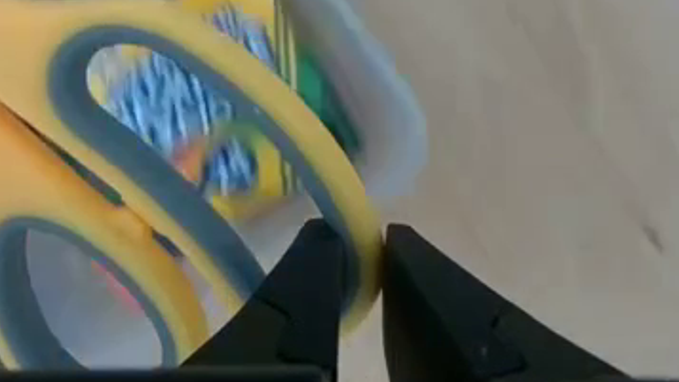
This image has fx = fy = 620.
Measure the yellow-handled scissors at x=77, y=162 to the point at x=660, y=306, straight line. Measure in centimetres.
17.5
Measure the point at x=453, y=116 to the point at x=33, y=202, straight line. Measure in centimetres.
13.4
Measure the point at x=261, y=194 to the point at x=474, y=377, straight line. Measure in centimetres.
11.6
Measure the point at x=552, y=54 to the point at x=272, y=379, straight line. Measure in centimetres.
17.9
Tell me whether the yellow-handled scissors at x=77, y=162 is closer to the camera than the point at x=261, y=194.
yes
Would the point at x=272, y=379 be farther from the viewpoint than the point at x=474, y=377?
no
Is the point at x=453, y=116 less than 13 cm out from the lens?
no
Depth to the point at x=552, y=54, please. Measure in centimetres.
19.3
